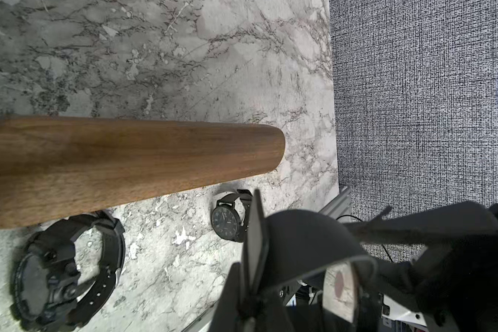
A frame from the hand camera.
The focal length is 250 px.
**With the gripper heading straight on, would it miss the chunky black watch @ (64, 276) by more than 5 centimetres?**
yes

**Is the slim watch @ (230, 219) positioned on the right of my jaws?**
no

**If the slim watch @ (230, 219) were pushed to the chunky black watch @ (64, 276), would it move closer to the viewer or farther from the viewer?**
closer

